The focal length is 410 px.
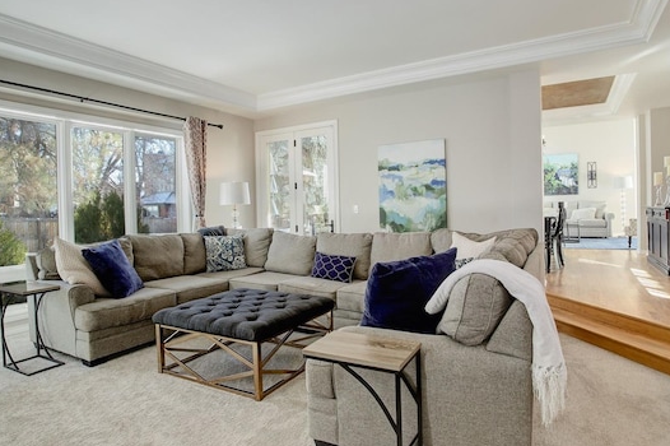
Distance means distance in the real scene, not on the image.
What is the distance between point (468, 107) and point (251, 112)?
10.2 ft

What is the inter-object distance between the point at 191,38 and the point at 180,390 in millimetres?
3087

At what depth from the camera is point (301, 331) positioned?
3.63 m

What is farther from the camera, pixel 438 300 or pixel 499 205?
pixel 499 205

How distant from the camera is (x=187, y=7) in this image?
323 cm

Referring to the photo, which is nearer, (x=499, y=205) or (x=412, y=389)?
(x=412, y=389)

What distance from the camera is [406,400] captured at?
1.80 m

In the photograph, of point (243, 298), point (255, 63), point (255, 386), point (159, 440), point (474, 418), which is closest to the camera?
point (474, 418)

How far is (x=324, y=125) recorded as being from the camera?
5895 millimetres

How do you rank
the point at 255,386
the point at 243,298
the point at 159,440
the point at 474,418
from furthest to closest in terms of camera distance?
the point at 243,298 > the point at 255,386 > the point at 159,440 > the point at 474,418

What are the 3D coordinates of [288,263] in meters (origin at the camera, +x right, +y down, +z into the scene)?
(-0.52, 0.44, 4.57)

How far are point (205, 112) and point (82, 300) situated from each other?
3.35 metres

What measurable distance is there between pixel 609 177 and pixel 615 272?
6128 millimetres

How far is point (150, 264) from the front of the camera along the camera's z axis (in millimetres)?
4196

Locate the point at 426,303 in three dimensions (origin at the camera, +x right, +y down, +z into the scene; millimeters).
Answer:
(441, 391, 1997)

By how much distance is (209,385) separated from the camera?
281 centimetres

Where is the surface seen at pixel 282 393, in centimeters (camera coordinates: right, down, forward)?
(-34, 110, 268)

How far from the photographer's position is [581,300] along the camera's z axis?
401 centimetres

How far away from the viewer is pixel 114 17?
11.0ft

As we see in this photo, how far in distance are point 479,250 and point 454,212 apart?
6.63ft

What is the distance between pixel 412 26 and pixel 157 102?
3.29m

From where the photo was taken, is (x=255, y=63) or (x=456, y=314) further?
(x=255, y=63)

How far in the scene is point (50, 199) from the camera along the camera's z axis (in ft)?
14.2
